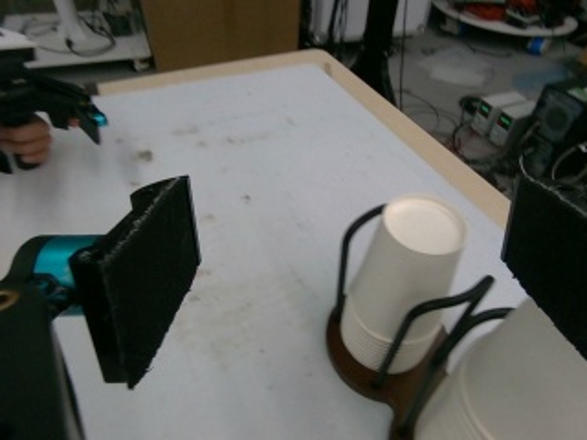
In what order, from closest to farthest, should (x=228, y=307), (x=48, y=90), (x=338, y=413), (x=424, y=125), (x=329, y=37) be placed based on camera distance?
(x=338, y=413) < (x=228, y=307) < (x=48, y=90) < (x=329, y=37) < (x=424, y=125)

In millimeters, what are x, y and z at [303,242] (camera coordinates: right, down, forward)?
(12, 24, 427)

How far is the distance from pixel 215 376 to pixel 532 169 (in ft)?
5.360

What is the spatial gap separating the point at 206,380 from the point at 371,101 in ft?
1.745

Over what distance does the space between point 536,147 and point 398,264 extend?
1.582 metres

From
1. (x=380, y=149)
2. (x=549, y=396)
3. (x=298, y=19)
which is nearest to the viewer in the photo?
(x=549, y=396)

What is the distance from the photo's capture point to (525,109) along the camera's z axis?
5.470 feet

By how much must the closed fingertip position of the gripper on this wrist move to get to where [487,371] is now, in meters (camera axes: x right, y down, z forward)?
(0.079, 0.068, 0.078)

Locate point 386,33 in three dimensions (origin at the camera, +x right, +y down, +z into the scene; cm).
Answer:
(34.4, -69.0, 145.2)

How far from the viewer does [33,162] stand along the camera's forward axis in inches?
19.33

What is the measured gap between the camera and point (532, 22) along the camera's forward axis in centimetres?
243.3

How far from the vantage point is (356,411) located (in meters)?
0.305

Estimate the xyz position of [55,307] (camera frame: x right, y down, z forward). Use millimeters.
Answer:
(-43, 16, 74)

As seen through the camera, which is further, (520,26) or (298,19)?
(520,26)

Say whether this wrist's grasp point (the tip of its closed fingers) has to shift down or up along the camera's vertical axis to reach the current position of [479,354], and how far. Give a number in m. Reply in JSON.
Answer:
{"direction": "down", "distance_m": 0.064}

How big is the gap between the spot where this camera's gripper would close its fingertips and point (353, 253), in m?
0.310

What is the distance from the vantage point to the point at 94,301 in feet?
0.232

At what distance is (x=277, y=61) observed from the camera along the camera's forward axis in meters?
0.779

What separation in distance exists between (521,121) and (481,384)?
175.7 centimetres

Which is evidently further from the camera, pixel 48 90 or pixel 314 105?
pixel 314 105

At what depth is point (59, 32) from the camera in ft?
7.121

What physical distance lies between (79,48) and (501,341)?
94.40 inches

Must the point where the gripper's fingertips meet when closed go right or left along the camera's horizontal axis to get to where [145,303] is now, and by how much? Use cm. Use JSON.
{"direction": "left", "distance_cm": 4.6}

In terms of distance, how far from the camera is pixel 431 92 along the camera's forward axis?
211.6cm

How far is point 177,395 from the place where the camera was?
31.4cm

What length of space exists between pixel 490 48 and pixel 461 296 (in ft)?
9.495

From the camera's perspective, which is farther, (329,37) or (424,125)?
(424,125)
